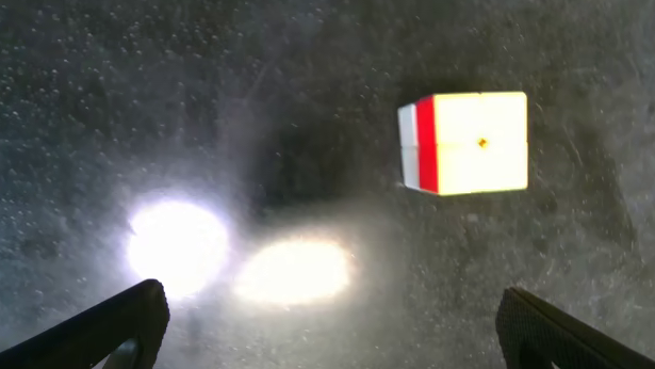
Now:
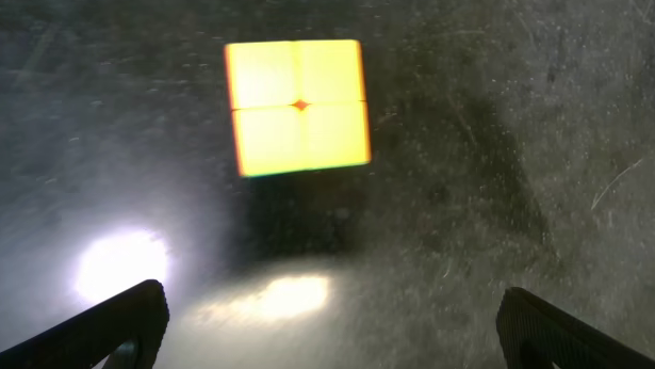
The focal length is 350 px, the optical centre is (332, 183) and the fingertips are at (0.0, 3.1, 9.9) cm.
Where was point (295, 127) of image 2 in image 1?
[477, 159]
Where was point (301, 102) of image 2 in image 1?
[483, 140]
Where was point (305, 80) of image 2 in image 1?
[486, 123]
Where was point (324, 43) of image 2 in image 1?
[502, 94]
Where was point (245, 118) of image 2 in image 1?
[443, 152]
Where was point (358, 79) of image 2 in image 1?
[525, 123]
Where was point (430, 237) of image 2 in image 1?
[539, 240]
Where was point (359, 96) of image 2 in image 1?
[525, 137]
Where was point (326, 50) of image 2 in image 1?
[503, 100]
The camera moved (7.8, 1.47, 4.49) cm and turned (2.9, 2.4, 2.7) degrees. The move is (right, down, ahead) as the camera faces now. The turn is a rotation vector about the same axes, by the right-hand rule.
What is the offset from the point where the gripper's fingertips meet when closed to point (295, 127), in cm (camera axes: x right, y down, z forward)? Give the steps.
Match in image 1: (477, 159)
Lens distortion: small
With the camera's turn undone = (477, 159) rotated by (-2.9, -2.4, -2.7) degrees = (459, 171)
Parallax in x = 459 - 295 = 164 px
Pixels from centre = 459 - 332 = 127 px
Depth = (focal length * move right - pixels from centre * move ahead) / parallax = (350 * 7.8 - 127 * 4.49) / 164 = (2730 - 570.23) / 164 = 2159.77 / 164 = 13.2 cm
Right of the camera = (x - centre x) * depth / focal length = (295 - 332) * 13.2 / 350 = -1.4 cm
Down from the camera = (y - centre y) * depth / focal length = (127 - 183) * 13.2 / 350 = -2.1 cm
From the fingertips = (right, down, depth) - fingertips = (-1.4, -2.1, 13.2) - (0.0, 3.1, 9.9) = (-1.4, -5.2, 3.3) cm
Between the fingers? no
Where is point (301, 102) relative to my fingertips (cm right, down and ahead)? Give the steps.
Match in image 1: (483, 140)
Lens distortion: small
With the camera's turn undone = (483, 140) rotated by (-2.9, -2.4, -2.7) degrees = (463, 152)
Parallax in x = 463 - 301 = 162 px
Pixels from centre = 463 - 332 = 131 px
Depth = (focal length * move right - pixels from centre * move ahead) / parallax = (350 * 7.8 - 131 * 4.49) / 162 = (2730 - 588.19) / 162 = 2141.81 / 162 = 13.2 cm
Right of the camera = (x - centre x) * depth / focal length = (301 - 332) * 13.2 / 350 = -1.2 cm
Down from the camera = (y - centre y) * depth / focal length = (102 - 183) * 13.2 / 350 = -3.1 cm
From the fingertips = (right, down, depth) - fingertips = (-1.2, -3.1, 13.2) - (0.0, 3.1, 9.9) = (-1.2, -6.2, 3.3) cm
Between the fingers? no
